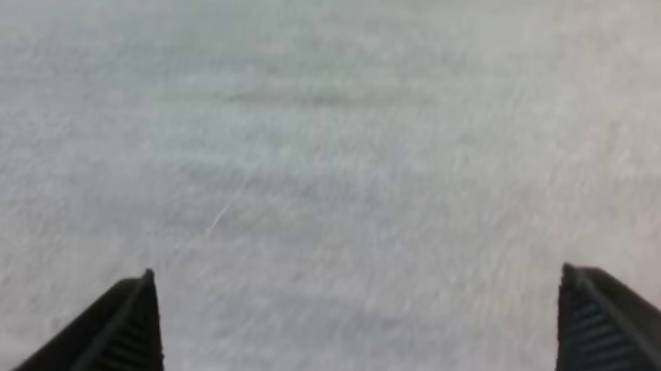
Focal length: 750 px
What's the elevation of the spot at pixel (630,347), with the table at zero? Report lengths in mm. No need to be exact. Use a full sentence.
Measured up from the table, the spot at pixel (630,347) is at 249 millimetres.

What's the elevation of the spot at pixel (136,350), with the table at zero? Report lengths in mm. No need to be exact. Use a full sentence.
Measured up from the table, the spot at pixel (136,350) is at 243 millimetres.

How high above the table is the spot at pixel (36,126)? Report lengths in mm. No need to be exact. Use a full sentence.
Relative to the table, the height of the spot at pixel (36,126) is 0 millimetres.

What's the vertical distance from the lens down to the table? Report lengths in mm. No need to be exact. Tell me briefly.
The lens's height over the table is 329 millimetres.

